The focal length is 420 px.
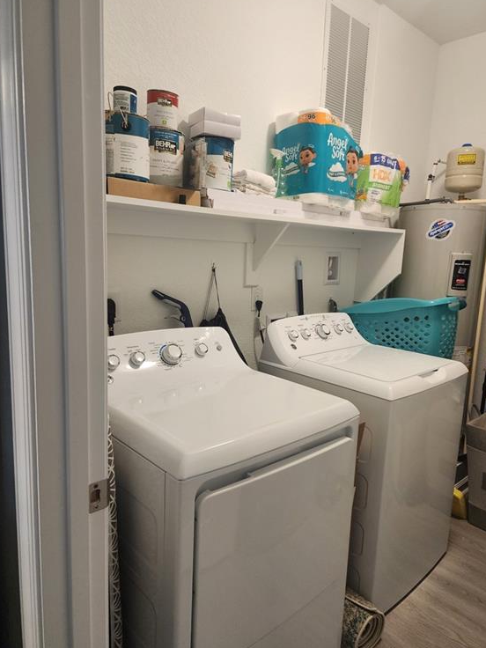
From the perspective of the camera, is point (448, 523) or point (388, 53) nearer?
point (448, 523)

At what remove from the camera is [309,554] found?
1.19 metres

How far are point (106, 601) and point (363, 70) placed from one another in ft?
8.99

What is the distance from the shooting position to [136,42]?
1.52 metres

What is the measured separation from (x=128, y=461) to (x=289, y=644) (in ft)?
2.37

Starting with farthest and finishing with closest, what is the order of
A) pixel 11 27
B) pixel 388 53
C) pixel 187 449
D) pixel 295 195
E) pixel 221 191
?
pixel 388 53 > pixel 295 195 > pixel 221 191 > pixel 187 449 > pixel 11 27

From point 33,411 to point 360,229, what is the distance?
1.84 meters

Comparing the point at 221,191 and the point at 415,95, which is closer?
the point at 221,191

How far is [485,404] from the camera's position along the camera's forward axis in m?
2.79

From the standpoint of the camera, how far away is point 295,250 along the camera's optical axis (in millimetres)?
2247

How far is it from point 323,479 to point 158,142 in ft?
3.93

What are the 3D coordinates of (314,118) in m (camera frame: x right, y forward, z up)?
(0.31, 1.82, 0.89)

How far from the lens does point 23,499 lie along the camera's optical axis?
0.68 metres

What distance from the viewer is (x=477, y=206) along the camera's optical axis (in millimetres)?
2427

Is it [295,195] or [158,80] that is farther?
[295,195]

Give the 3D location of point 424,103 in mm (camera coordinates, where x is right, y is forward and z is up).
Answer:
(1257, 2913, 1525)

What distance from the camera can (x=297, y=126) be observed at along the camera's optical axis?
1866 mm

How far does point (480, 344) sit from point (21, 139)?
3.01 m

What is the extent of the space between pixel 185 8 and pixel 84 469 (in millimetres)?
1742

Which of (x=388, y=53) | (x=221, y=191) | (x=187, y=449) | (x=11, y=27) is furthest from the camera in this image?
(x=388, y=53)

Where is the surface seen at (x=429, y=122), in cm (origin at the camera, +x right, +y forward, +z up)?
(132, 298, 143)

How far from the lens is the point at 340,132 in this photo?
6.07ft

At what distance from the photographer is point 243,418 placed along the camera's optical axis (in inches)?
44.0
